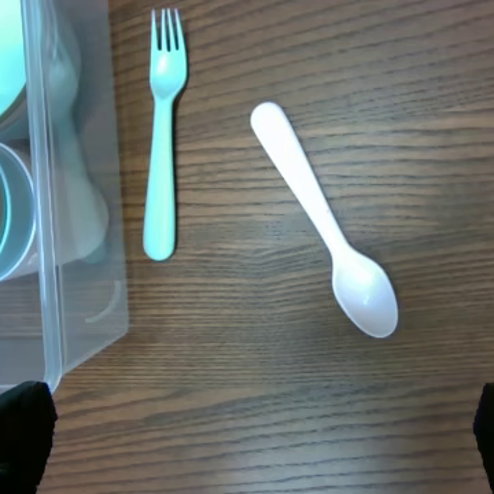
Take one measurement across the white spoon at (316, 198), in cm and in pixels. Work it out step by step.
Real size ≈ 15.8 cm
Opposite edges: (268, 102), (385, 335)
Size in pixels = √((385 - 268)² + (335 - 102)²) = 261 px
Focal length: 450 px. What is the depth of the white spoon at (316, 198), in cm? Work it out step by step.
Distance = focal length · real size / size in pixels = 450 · 15.8 / 261 = 27.2 cm
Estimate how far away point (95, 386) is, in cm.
31.6
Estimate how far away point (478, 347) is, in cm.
26.4
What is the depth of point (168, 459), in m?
0.307
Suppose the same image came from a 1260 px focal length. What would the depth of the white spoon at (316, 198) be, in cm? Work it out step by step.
Distance = focal length · real size / size in pixels = 1260 · 15.8 / 261 = 76.3 cm
